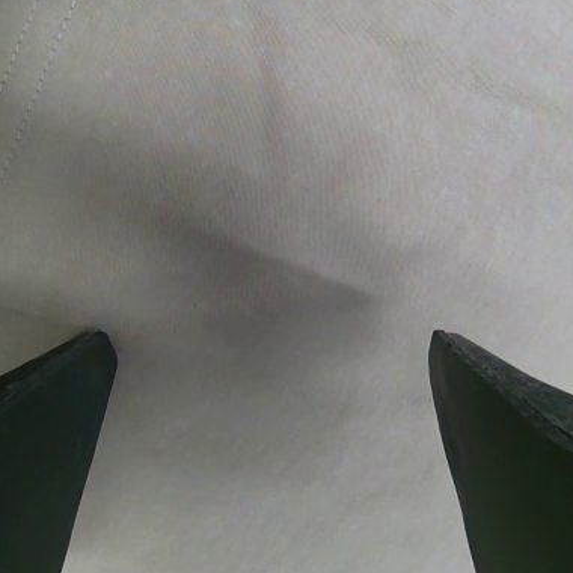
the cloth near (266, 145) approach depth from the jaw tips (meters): 0.04
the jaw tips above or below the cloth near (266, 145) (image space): below
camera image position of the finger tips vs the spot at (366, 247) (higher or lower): lower
